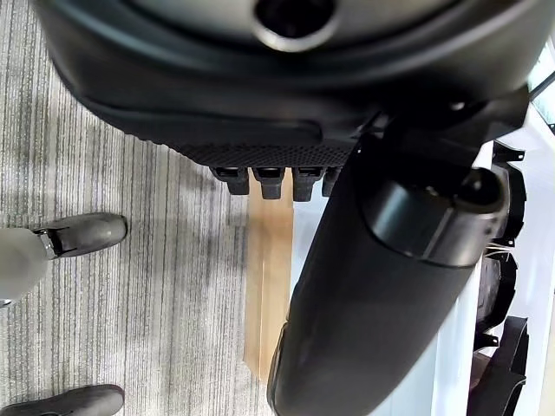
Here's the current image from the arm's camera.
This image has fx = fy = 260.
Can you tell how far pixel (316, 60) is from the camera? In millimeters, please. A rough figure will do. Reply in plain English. The depth is 48 mm.
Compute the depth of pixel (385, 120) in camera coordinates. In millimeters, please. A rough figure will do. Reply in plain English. Estimated at 62 mm.
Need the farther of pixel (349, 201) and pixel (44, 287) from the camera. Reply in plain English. Pixel (44, 287) is the farther one.
